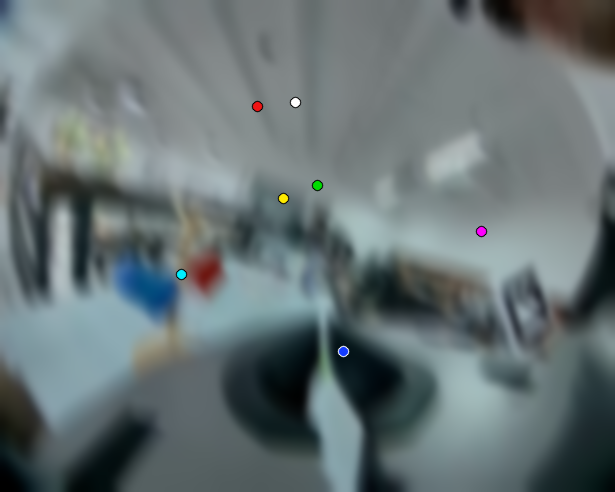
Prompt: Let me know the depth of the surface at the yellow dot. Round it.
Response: Roughly 5.7 metres

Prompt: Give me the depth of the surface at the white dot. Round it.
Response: Roughly 3.1 metres

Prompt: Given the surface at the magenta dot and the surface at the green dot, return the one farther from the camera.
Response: The surface at the green dot

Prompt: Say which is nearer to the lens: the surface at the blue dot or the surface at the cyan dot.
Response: The surface at the blue dot

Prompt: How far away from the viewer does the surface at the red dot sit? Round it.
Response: Roughly 3.5 metres

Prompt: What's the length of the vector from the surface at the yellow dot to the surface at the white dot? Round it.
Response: Roughly 3.1 metres

